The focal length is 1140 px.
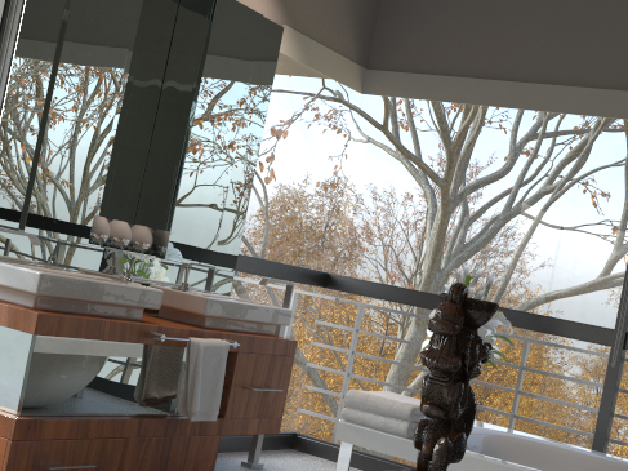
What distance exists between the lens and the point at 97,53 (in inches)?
194

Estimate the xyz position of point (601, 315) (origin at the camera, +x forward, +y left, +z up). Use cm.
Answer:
(774, -194, -54)

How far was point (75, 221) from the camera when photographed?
4.97 m

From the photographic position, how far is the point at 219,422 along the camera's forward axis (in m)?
5.33

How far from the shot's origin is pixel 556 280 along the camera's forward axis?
26.4 feet

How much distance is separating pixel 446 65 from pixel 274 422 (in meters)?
2.35

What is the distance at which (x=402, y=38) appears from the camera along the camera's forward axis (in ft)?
22.4

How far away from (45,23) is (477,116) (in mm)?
15598

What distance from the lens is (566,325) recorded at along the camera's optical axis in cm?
611

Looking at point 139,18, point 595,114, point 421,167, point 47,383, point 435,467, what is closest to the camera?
point 435,467

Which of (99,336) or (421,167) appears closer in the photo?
(99,336)

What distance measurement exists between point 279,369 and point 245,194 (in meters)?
0.97

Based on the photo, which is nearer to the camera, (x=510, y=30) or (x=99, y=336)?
(x=99, y=336)

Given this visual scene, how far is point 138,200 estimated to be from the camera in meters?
5.65

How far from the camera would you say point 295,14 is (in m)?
6.20

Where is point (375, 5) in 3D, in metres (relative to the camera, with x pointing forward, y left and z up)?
(6.90, -0.37, 1.38)

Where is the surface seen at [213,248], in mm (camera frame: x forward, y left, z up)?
(5836, 514, -66)

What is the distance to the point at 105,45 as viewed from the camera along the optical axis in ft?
16.3

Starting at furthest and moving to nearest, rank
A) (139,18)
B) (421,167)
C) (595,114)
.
(421,167) > (595,114) > (139,18)

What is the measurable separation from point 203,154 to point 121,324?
128 centimetres

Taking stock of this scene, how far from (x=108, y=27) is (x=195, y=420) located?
175 cm

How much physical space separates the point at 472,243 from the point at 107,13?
17.0m

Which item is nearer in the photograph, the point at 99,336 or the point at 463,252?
the point at 99,336
